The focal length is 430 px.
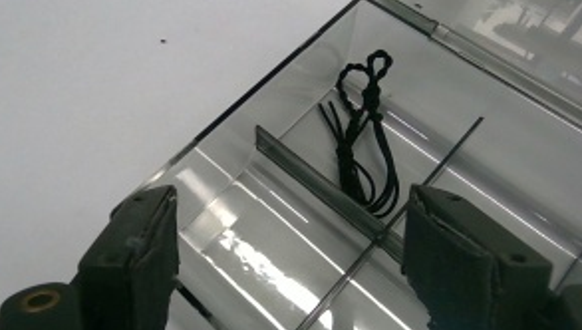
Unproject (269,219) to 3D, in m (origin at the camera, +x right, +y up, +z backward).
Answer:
(-0.009, -0.022, -0.169)

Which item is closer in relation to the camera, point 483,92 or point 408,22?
point 408,22

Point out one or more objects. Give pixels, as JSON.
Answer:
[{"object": "black cord", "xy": [356, 138]}, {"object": "clear box", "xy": [503, 175]}]

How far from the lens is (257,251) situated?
163 mm

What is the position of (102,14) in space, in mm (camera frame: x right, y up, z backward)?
(-98, 78, -222)

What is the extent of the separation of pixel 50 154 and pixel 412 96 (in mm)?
162

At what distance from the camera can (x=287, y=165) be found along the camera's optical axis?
0.553 ft

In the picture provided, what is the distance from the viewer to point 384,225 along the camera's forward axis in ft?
0.485

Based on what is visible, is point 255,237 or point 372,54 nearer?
point 255,237

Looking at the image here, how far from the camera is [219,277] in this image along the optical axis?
158mm

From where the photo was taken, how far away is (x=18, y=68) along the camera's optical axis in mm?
204

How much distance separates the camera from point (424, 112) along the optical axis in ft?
0.642

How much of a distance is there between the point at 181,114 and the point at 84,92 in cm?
4.9

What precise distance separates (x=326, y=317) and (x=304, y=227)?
0.034 metres

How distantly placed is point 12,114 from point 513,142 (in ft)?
0.731

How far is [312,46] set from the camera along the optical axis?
16.1 cm

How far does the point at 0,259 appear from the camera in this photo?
16.0 cm
